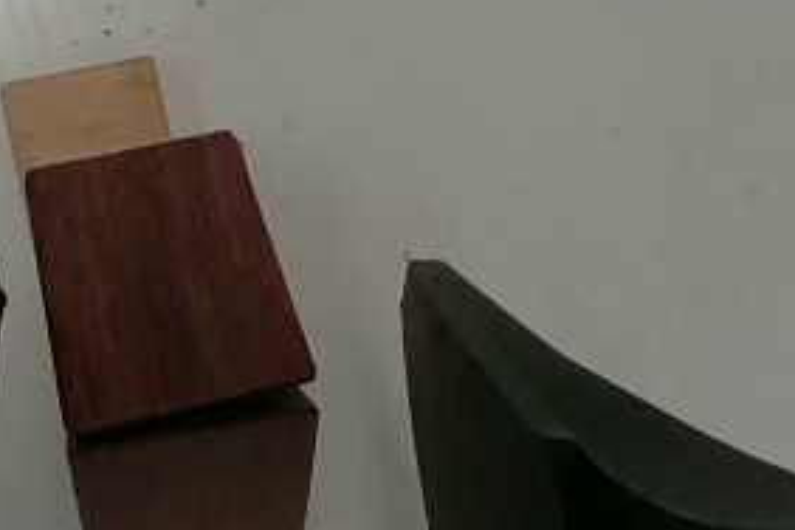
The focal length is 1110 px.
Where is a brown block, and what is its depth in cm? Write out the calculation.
Position in the image: (162, 277)
Endpoints: (46, 304), (273, 258)
Apparent size = √((273 − 46)² + (304 − 258)²) = 232 px
Actual size ≈ 2.9 cm
Depth = focal length × actual size / apparent size = 1110 × 2.9 / 232 = 13.9 cm
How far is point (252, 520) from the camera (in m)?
0.15
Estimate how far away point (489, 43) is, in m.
0.24
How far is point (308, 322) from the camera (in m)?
0.23
